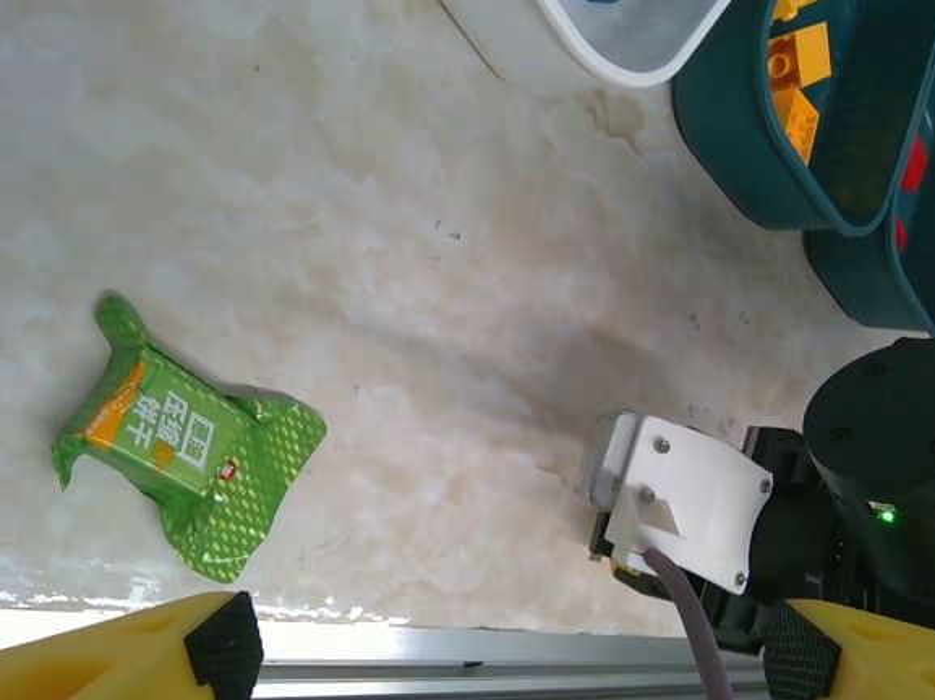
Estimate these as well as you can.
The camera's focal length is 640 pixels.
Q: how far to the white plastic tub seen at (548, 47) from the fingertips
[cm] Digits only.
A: 23.1
